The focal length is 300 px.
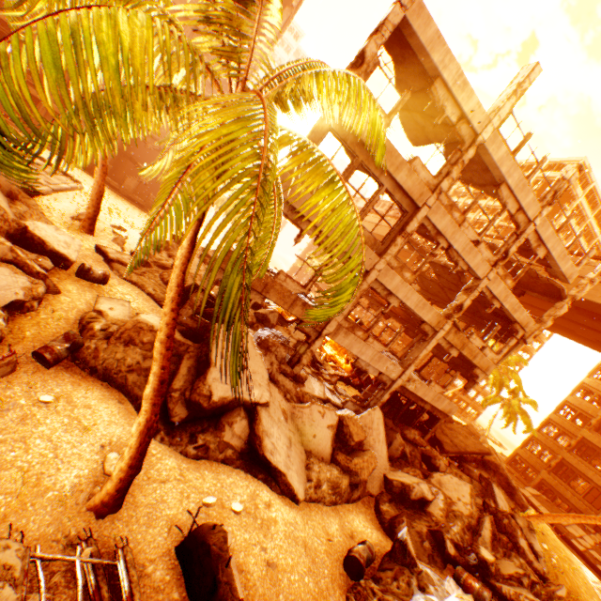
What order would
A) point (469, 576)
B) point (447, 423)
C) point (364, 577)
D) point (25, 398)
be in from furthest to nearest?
point (447, 423)
point (469, 576)
point (364, 577)
point (25, 398)

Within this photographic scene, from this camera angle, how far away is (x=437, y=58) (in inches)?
372

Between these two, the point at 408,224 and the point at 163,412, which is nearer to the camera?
the point at 163,412

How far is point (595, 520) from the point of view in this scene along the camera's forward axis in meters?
14.5

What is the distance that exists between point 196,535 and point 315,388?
8.62 meters

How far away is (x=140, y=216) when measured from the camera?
85.9ft

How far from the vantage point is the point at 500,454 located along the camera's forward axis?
47375mm

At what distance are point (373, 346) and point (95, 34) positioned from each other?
12.3 metres

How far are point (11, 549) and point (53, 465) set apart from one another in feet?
6.53

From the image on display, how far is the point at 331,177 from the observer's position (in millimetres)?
4316

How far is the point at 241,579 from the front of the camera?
211 inches

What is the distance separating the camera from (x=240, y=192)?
9.06ft

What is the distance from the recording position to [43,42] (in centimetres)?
257

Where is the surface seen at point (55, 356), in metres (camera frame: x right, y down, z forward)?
(-5.84, 1.33, 7.18)

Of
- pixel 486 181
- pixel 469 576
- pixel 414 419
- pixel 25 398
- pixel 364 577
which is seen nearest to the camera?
pixel 25 398

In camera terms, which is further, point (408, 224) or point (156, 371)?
point (408, 224)

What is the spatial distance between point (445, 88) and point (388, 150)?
2765 mm

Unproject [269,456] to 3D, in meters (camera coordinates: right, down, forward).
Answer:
(-0.79, 4.06, 7.80)

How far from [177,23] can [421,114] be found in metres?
10.8

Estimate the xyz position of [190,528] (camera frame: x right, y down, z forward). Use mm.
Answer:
(-2067, 4266, 5629)

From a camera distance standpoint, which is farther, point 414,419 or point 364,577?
point 414,419

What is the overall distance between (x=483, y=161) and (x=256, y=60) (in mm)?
29309

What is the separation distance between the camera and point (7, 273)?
25.0ft
